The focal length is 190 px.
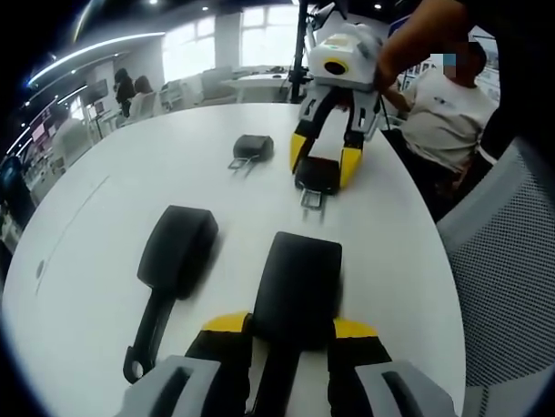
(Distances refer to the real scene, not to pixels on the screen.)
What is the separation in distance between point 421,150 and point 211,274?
3.057 ft

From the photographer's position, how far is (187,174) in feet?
0.833

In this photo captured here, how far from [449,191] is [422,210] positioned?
52.2cm

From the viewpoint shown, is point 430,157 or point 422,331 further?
point 430,157

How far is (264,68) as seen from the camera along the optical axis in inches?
129.23

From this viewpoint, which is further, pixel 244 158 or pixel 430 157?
pixel 430 157

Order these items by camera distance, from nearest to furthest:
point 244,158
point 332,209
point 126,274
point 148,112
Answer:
point 126,274
point 332,209
point 244,158
point 148,112

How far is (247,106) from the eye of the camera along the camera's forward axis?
21.96 inches

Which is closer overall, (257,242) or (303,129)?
(257,242)

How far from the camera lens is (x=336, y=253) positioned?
0.411 feet

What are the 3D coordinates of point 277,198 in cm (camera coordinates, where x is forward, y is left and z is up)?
(21.3, 0.0, 1.1)

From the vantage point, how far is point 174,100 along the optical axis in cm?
317.8

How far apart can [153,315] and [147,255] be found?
0.048 m

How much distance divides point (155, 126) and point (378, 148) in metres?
0.633

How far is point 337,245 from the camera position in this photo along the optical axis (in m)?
0.131

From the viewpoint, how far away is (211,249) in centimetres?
16.1

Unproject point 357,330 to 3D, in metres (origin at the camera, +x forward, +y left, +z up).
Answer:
(0.079, -0.041, -0.062)

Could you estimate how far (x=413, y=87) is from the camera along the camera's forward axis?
2.231ft

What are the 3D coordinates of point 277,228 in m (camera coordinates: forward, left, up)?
(0.180, 0.000, -0.019)

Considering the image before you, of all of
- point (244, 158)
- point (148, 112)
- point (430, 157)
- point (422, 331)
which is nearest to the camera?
point (422, 331)

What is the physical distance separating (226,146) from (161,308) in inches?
10.81

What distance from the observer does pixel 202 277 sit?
14.0 cm

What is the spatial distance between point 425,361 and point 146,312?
0.730 ft
